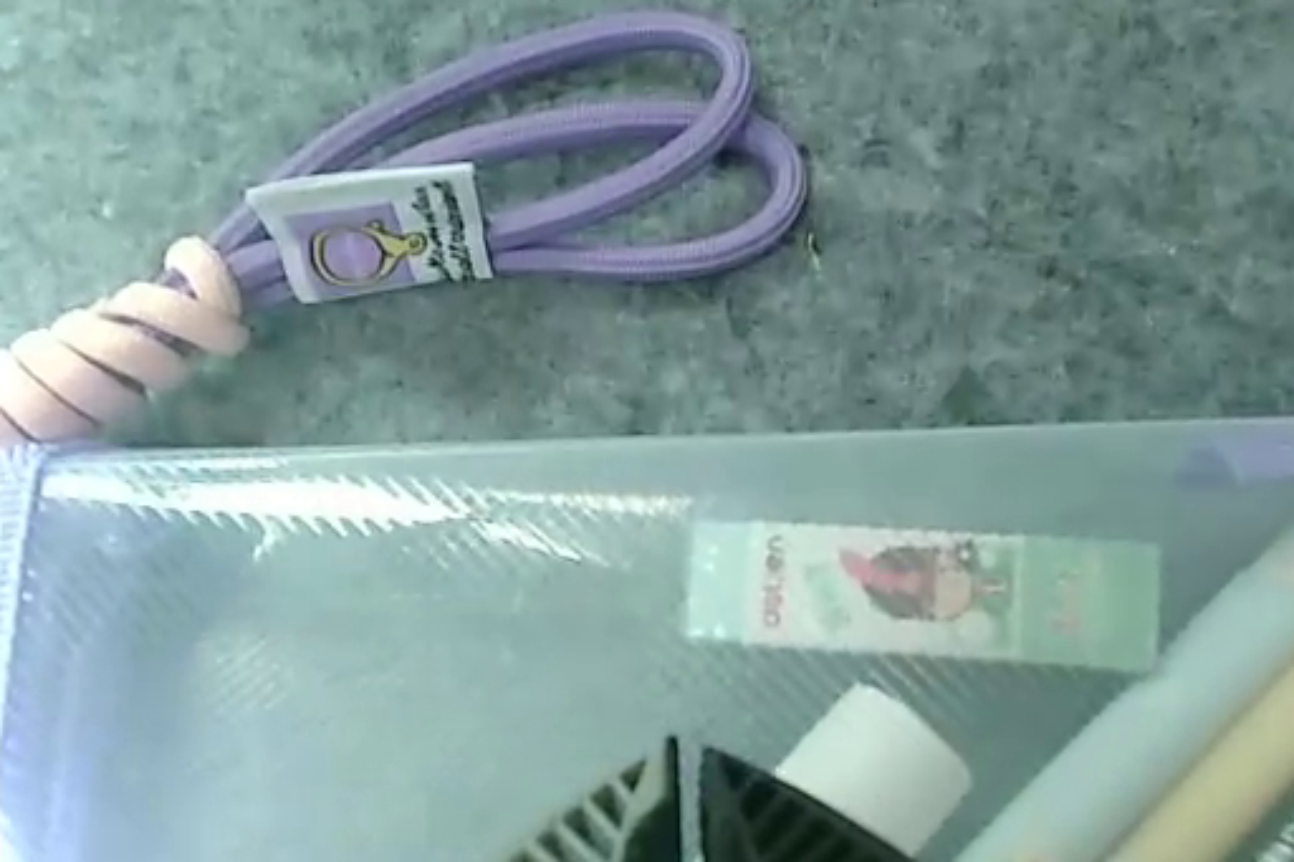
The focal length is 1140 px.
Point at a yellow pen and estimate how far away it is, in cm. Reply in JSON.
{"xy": [1282, 739], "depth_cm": 14.5}
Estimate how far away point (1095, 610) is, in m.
0.151
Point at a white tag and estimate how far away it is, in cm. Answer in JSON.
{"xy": [375, 231], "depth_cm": 16.8}
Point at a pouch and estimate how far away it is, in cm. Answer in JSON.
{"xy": [299, 663], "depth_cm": 15.9}
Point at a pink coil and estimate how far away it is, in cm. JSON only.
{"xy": [94, 357], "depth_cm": 15.2}
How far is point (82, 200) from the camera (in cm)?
17.8
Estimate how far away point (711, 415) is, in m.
0.170
